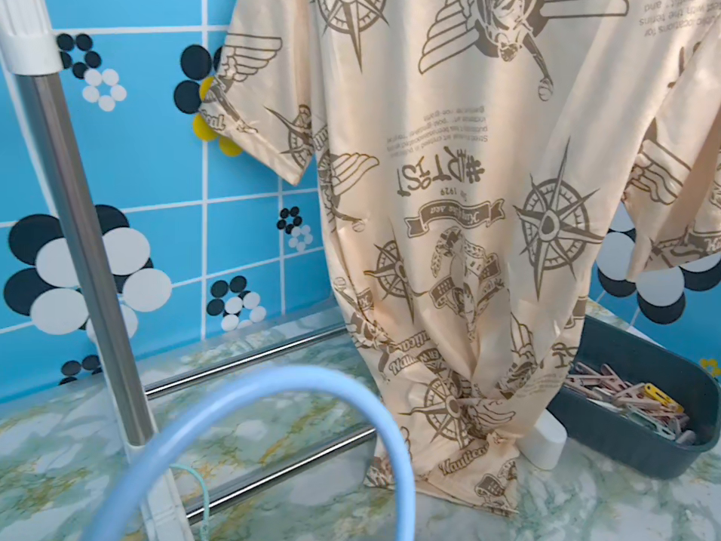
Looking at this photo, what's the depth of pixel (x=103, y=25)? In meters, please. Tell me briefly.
Seen from the camera, pixel (x=103, y=25) lies at a depth of 0.500 meters.
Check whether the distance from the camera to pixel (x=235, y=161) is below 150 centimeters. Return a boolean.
True
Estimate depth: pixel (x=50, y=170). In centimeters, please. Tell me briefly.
The estimated depth of pixel (x=50, y=170) from the camera is 33.2 centimeters.
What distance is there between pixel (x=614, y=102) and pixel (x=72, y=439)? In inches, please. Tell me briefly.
The real-world distance between pixel (x=614, y=102) and pixel (x=72, y=439) is approximately 23.0 inches.
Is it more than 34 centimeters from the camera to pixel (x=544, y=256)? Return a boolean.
True
